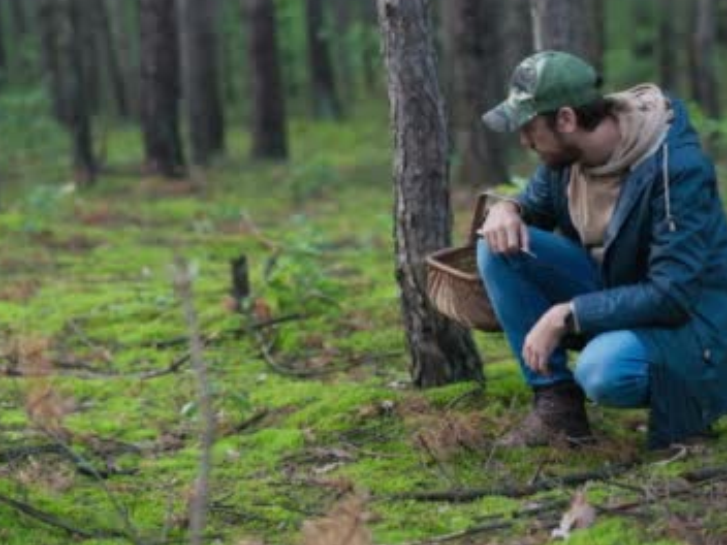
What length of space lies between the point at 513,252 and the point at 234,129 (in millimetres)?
27804

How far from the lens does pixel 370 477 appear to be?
5.24 metres

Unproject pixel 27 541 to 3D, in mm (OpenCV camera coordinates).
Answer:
(-1105, 888, 4688)

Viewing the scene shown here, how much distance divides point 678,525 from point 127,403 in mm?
3592

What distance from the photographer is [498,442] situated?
5.30 meters

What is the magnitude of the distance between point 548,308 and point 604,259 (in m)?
0.33

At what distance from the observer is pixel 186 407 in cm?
662

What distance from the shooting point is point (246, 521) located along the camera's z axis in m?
4.88

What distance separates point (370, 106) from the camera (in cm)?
3570

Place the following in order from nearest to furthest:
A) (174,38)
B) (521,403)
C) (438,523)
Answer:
(438,523), (521,403), (174,38)

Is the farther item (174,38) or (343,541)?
(174,38)

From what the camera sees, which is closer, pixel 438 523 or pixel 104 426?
pixel 438 523

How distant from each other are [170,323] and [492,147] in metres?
7.39

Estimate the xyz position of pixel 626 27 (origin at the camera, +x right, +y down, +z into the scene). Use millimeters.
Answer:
(7068, -6570, 37646)

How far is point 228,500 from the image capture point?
512cm

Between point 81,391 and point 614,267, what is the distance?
332 cm

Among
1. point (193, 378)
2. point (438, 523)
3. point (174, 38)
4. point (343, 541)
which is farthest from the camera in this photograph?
point (174, 38)

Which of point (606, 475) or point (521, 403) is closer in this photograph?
point (606, 475)

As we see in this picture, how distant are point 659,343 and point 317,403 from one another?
2.00 meters

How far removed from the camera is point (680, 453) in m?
4.92

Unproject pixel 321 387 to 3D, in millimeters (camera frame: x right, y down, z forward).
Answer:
(-202, 547, 6743)

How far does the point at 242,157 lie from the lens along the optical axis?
22102 millimetres

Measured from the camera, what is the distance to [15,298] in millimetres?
10196
